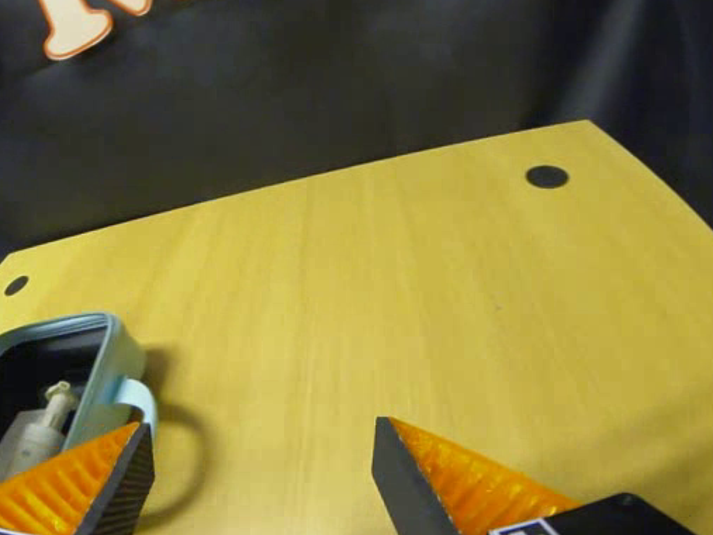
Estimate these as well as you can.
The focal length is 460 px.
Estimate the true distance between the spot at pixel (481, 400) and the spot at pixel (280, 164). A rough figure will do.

19 inches.

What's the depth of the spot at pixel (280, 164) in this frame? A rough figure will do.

26 inches.

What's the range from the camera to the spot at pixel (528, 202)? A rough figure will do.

20 inches.

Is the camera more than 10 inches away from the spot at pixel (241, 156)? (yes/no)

Yes.

